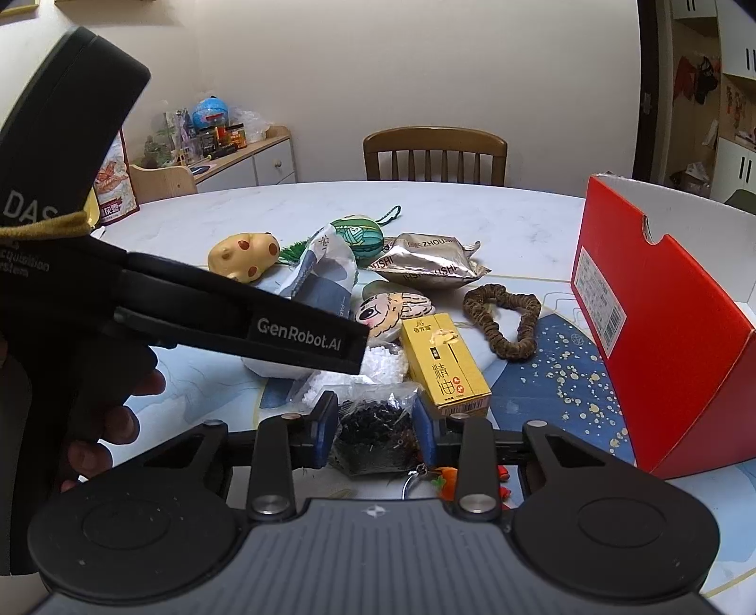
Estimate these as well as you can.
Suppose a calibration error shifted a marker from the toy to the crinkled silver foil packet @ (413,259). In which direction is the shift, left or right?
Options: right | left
right
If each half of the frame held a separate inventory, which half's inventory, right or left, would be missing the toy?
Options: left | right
right
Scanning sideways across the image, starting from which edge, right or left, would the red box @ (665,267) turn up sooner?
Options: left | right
right
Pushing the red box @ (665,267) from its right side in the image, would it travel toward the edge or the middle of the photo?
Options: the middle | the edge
the middle
